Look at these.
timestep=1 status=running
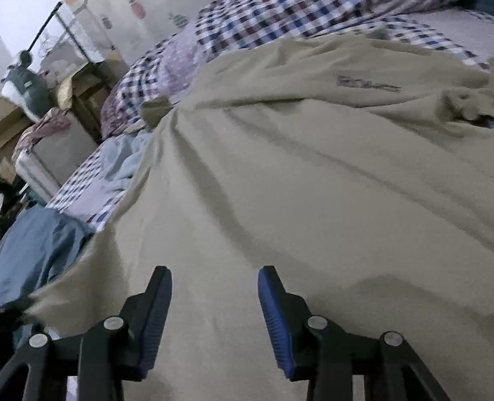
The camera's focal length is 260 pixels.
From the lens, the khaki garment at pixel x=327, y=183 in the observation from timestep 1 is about 8.1 inches away.
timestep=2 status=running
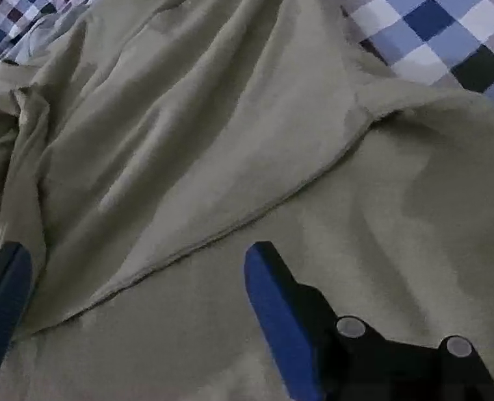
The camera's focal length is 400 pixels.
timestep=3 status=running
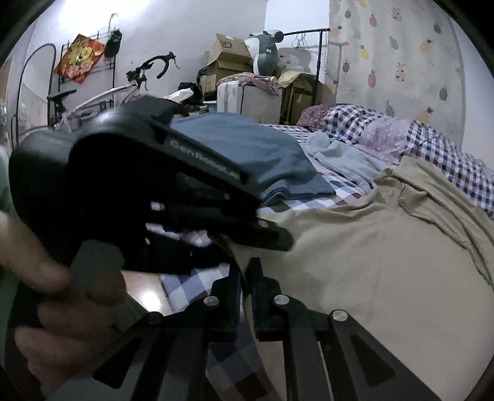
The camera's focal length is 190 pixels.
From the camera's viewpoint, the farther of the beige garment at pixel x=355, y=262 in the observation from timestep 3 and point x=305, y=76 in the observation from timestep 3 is point x=305, y=76 in the observation from timestep 3.
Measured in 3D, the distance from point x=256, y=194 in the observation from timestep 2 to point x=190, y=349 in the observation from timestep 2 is 3.1 inches.
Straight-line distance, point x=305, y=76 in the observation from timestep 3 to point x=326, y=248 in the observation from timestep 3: 60.9 inches.
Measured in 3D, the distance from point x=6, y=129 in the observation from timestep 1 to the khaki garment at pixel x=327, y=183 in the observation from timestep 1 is 74.6 inches.
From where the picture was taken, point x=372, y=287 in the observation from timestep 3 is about 5.5 inches away.
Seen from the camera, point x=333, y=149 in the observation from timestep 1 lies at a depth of 8.9 inches.
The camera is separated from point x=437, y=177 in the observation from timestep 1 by 6.2 inches.
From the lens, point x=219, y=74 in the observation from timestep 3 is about 49.5 inches away.
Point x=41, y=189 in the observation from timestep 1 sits 45.1 inches from the camera.
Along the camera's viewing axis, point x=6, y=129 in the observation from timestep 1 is 43.7 inches out.
